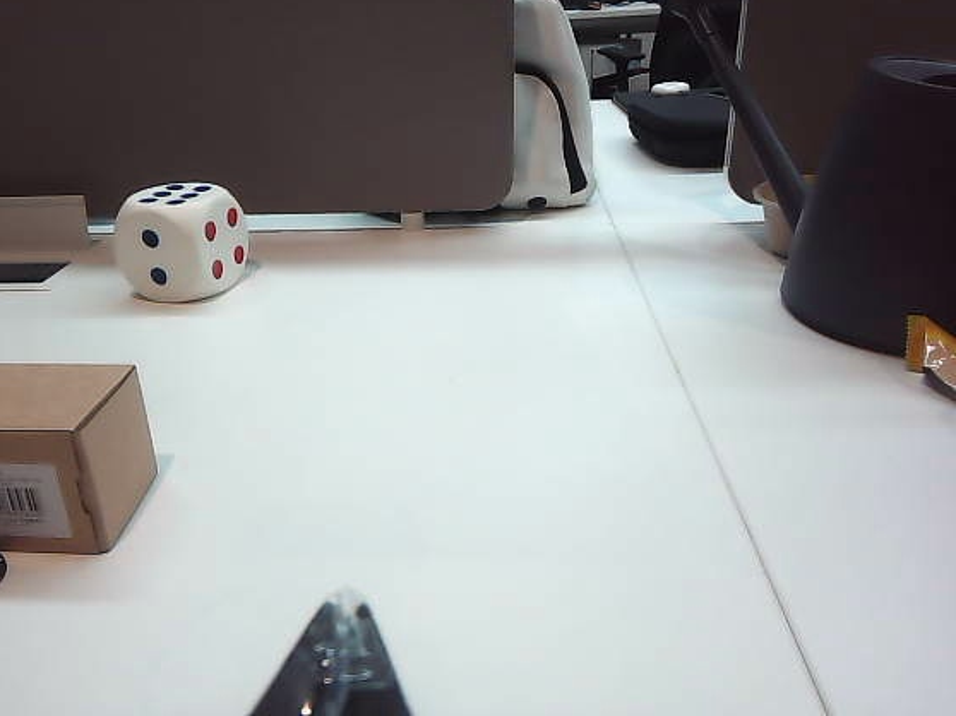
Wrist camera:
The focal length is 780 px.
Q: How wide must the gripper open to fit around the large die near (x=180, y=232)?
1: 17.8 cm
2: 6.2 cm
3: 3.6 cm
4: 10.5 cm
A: 4
